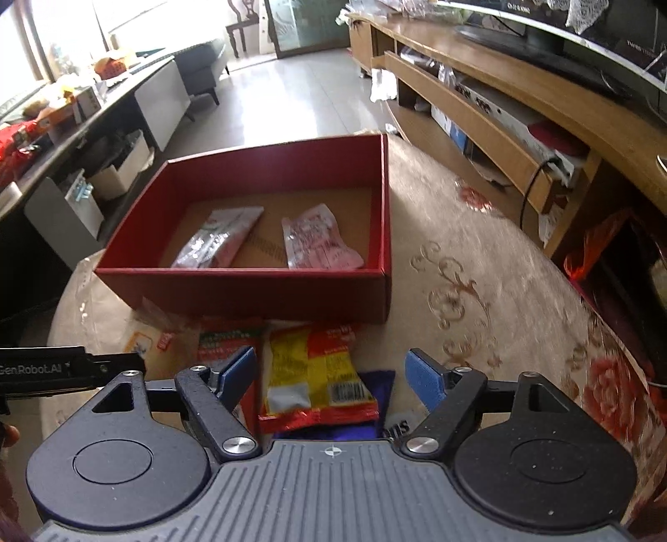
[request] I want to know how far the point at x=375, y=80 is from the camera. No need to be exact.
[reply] about 877 millimeters
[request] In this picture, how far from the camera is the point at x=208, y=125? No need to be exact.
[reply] about 1235 millimeters
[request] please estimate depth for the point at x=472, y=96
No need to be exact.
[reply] about 422 millimeters
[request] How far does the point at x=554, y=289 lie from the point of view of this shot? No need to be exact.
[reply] about 233 millimeters
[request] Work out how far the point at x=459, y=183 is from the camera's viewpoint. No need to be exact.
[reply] about 325 millimeters
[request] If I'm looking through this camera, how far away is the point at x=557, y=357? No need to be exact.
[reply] about 199 millimeters
